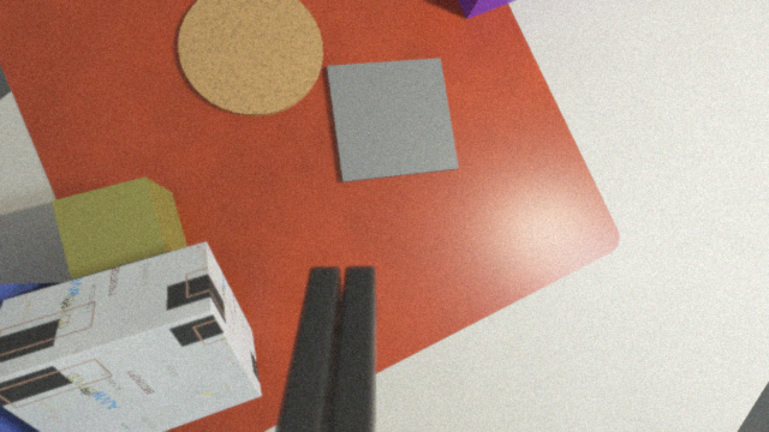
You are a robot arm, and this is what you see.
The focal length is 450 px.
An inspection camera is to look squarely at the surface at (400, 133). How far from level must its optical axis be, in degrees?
90
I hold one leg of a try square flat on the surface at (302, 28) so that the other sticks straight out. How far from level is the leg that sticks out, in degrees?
90
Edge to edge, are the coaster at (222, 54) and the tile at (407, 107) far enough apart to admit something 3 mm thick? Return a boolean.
true
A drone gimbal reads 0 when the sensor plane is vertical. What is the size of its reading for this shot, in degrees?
78
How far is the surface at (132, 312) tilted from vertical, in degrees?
48
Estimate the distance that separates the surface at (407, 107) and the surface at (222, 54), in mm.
133
